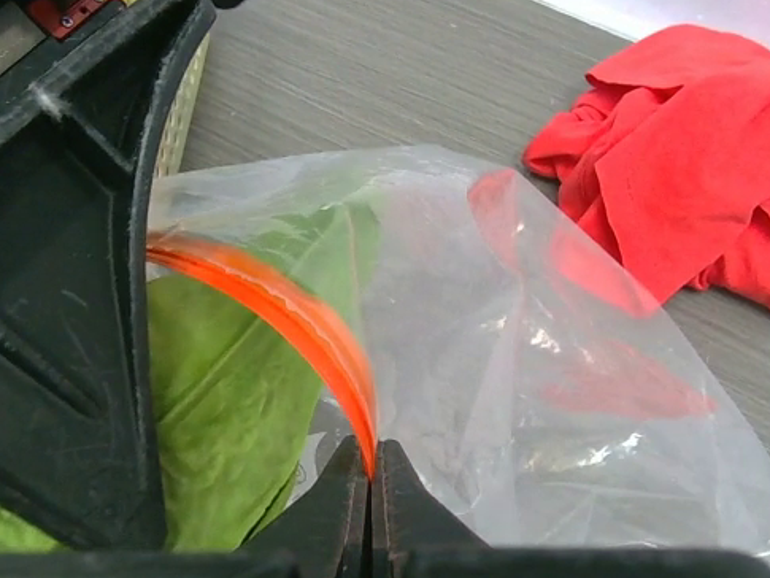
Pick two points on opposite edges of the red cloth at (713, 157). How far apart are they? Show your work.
Physical size ~ 16.7 cm
Opposite edges: (697, 288), (729, 34)
Size in pixels = sqrt((729 - 697)**2 + (288 - 34)**2) = 256 px
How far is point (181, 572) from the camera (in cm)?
3.4
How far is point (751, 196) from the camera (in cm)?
34.0
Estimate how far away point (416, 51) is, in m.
0.48
